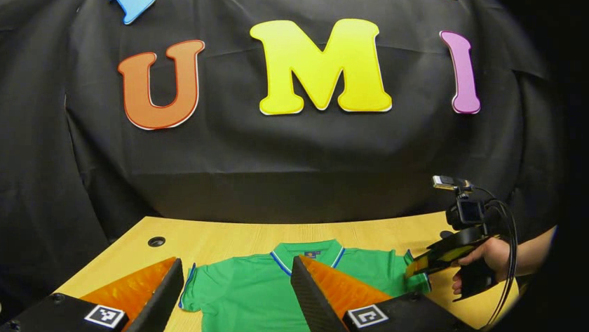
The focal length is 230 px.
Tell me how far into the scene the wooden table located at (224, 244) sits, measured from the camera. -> 51.2 cm.
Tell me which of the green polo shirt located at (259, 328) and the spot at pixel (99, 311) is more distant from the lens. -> The green polo shirt located at (259, 328).
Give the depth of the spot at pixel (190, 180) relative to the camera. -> 58.7 cm.
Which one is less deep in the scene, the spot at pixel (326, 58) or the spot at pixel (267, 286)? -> The spot at pixel (267, 286).
